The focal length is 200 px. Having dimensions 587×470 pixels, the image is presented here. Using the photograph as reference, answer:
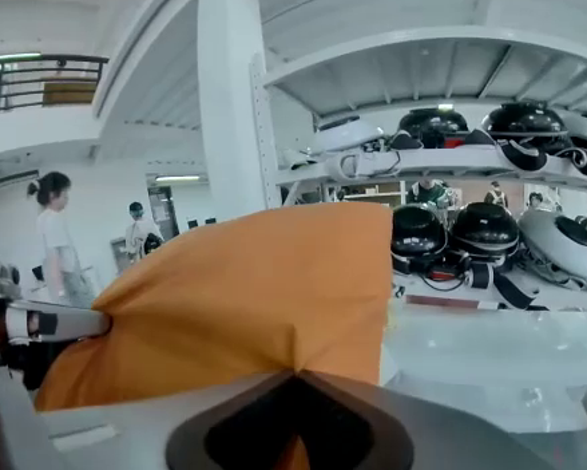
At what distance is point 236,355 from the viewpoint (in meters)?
0.109

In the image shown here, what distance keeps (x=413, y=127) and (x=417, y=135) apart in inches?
2.83

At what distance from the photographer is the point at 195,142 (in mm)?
3531

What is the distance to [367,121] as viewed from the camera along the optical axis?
73.3 cm

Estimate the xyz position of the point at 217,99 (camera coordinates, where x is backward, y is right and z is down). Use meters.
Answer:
(-0.772, -0.314, -0.577)

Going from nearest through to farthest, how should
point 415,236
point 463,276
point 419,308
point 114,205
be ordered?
1. point 463,276
2. point 415,236
3. point 419,308
4. point 114,205

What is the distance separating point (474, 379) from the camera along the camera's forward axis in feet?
1.637

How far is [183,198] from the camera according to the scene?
5749mm

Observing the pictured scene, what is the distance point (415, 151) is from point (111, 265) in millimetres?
4644

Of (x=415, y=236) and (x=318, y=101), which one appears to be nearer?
(x=415, y=236)

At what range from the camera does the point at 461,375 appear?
53.8cm

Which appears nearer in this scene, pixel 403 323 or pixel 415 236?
pixel 415 236

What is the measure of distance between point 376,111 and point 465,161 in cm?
76.7

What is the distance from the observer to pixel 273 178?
32.46 inches

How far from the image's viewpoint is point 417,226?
0.701 metres

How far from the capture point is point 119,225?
3.284m

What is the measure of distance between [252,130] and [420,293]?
0.894 metres

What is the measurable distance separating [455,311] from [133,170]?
17.297ft

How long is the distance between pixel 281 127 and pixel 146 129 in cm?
222.4

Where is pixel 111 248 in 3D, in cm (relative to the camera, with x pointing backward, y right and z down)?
(-310.8, -345.0, 11.1)

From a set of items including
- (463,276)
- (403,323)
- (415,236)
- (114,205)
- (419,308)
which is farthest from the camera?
(114,205)

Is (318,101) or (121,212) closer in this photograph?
(318,101)

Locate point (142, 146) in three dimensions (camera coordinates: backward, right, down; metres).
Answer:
(-3.251, -2.793, -1.757)
